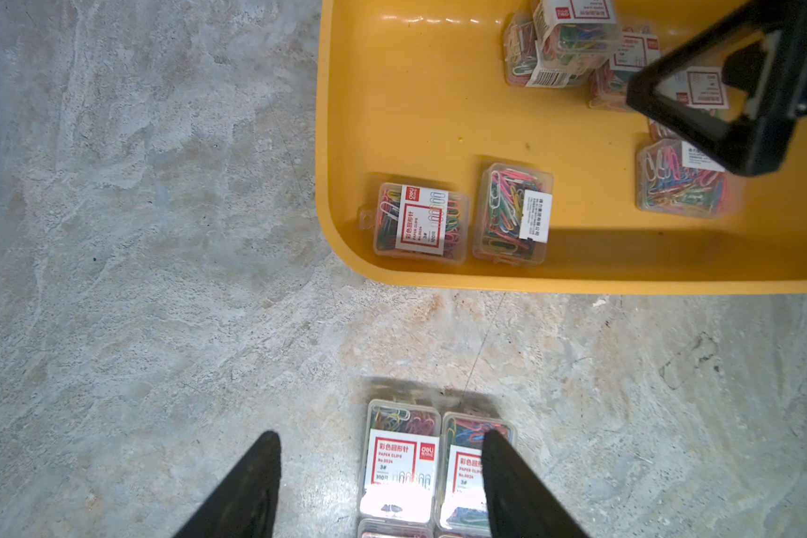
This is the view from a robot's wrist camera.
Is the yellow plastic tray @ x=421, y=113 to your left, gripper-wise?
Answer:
No
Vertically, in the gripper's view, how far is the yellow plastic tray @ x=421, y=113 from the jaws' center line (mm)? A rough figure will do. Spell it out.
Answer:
Up: seventy-three millimetres
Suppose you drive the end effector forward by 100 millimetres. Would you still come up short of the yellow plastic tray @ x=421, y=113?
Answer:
Yes
